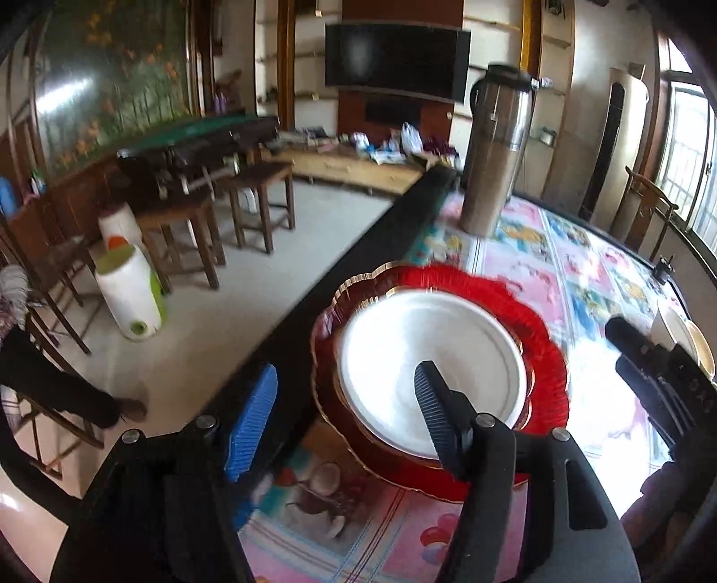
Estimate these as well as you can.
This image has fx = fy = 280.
- the surface at (296, 184) observed depth: 2.39 m
- the surface at (187, 348) camera depth: 1.07 m
- d(the surface at (170, 245), the surface at (508, 88)): 1.64 m
- camera range to the surface at (508, 88): 0.35 m
